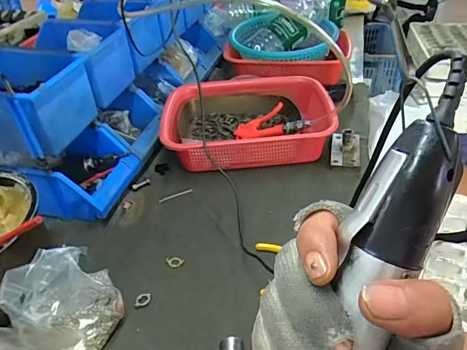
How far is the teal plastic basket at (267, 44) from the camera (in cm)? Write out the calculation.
Edges: (229, 33), (338, 40)
Real size ≈ 30.9 cm
Apparent size = √((338 - 229)² + (40 - 33)²) = 109 px
Focal length ≈ 400 px
Distance = focal length · real size / apparent size = 400 · 30.9 / 109 = 113.4 cm
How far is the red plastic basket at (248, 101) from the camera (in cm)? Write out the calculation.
Edges: (158, 132), (338, 118)
Real size ≈ 40.5 cm
Apparent size = √((338 - 158)² + (132 - 118)²) = 181 px
Distance = focal length · real size / apparent size = 400 · 40.5 / 181 = 89.5 cm
